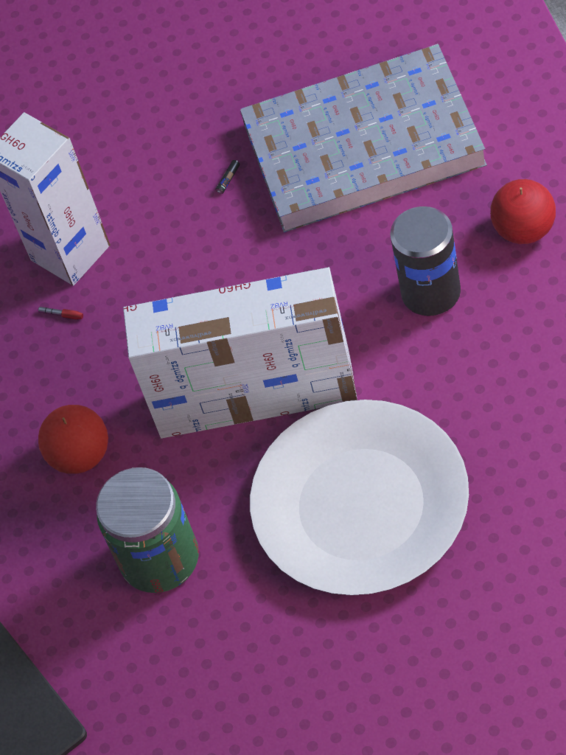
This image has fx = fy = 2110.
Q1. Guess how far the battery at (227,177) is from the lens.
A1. 2.45 m

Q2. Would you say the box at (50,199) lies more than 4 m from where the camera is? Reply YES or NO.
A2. NO

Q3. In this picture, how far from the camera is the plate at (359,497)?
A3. 2.21 m

